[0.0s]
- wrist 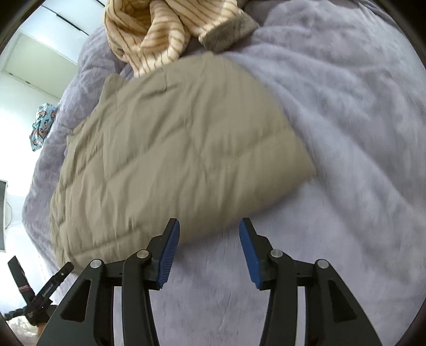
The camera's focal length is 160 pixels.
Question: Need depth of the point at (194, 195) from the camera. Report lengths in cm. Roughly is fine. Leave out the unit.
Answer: 13

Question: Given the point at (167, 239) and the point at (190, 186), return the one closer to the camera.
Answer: point at (167, 239)

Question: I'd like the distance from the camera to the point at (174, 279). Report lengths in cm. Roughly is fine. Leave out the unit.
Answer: 15

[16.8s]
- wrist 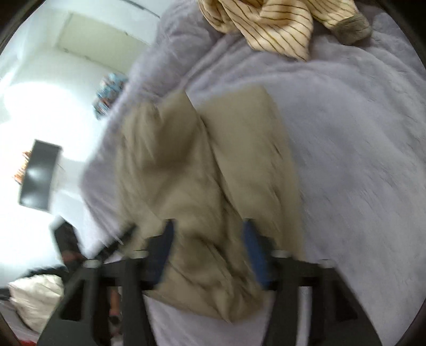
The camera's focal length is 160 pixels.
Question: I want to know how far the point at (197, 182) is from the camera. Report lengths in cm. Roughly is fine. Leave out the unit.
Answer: 15

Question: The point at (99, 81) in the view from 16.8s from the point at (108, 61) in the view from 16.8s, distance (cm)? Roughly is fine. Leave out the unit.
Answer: 38

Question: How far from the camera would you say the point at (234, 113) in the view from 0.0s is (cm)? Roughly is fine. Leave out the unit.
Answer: 15

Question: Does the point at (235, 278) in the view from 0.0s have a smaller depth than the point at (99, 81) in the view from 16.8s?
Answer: Yes.

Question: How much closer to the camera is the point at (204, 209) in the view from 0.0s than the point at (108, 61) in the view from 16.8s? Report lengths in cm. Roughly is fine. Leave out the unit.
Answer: 155

